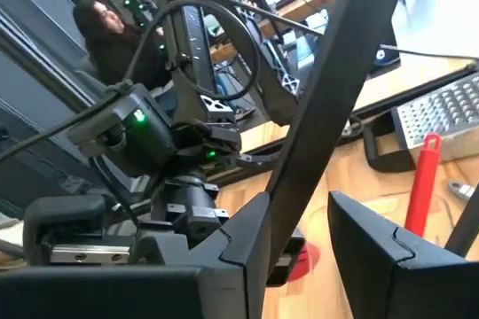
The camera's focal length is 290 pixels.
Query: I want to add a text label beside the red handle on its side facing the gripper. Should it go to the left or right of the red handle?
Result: left
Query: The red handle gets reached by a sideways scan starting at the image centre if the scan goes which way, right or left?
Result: right
